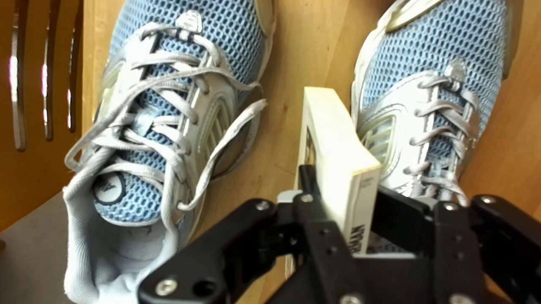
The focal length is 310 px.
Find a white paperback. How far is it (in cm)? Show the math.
Pixel: (331, 149)
Endpoints: (317, 181), (367, 150)
Apparent size = sqrt((367 - 317)**2 + (181 - 150)**2) = 59 px
True size ~ 2.5 cm
Distance = focal length * true size / apparent size = 310 * 2.5 / 59 = 13.1 cm
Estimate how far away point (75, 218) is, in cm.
19.2
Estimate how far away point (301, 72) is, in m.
0.249
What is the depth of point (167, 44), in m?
0.178
